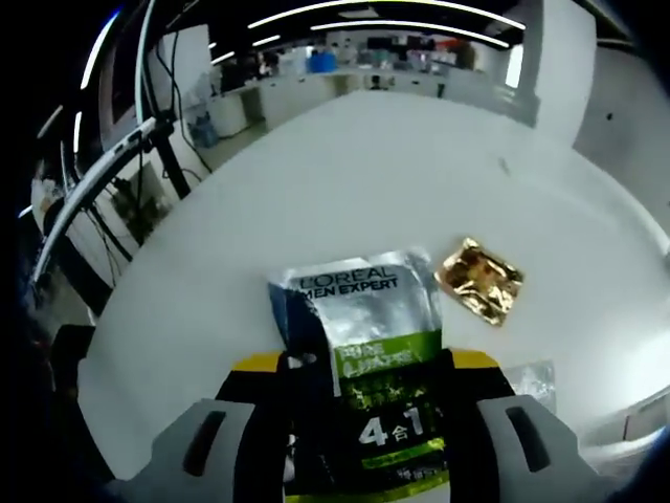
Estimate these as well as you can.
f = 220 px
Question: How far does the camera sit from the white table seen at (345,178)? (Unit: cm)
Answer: 24.0 centimetres.

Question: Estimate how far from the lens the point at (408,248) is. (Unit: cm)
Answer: 17.1 centimetres.

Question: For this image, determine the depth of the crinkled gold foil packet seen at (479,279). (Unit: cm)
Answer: 15.0 centimetres.

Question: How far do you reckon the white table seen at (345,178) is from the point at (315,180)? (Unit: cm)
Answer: 3.5 centimetres.

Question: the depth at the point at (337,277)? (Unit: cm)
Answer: 15.6 centimetres.

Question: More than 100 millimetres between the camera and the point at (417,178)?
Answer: Yes.

